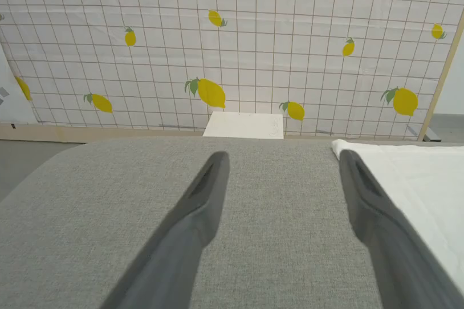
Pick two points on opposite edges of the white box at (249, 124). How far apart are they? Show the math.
Physical size ≈ 22.0 cm
Opposite edges: (207, 123), (282, 126)
Size in pixels = √((282 − 207)² + (126 − 123)²) = 75 px
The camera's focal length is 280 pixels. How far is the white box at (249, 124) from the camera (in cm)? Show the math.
Distance = focal length × physical size / size in pixels = 280 × 22.0 / 75 = 82.1 cm
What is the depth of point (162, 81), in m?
0.827
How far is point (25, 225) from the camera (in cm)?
24.4
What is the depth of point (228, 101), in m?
0.863
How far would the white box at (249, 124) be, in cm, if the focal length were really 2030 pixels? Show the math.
Distance = focal length × physical size / size in pixels = 2030 × 22.0 / 75 = 595.5 cm
